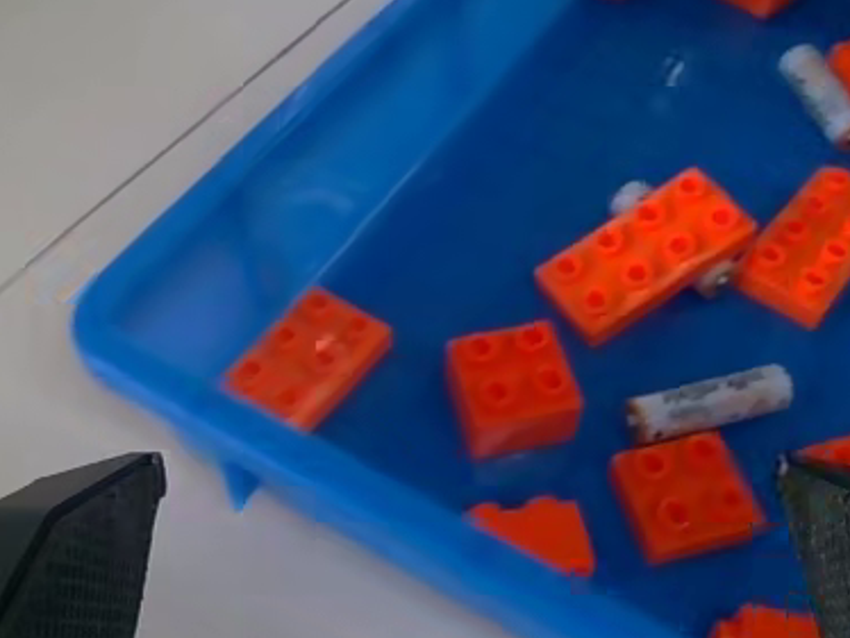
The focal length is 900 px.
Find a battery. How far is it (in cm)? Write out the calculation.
Position in the image: (707, 403)
Edges: (631, 423), (792, 383)
Size in the image = sqrt((792 - 631)^2 + (423 - 383)^2) = 166 px
Actual size ≈ 4.8 cm
Distance from the camera = focal length * actual size / size in the image = 900 * 4.8 / 166 = 26.0 cm
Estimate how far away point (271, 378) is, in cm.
25.2
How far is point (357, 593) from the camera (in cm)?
23.3
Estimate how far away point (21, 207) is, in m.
0.311
